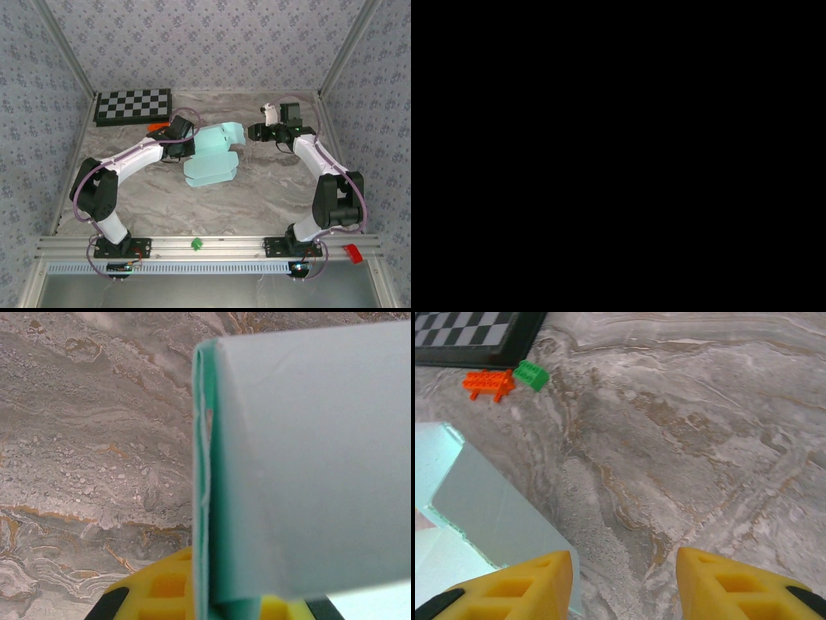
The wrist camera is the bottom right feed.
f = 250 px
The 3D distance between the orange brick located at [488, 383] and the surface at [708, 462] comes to 362 mm.
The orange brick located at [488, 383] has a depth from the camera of 402 mm.
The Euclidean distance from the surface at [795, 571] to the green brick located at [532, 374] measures 386 mm.
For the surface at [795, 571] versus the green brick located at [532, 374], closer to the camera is the surface at [795, 571].
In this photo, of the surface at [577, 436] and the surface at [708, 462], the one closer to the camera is the surface at [708, 462].
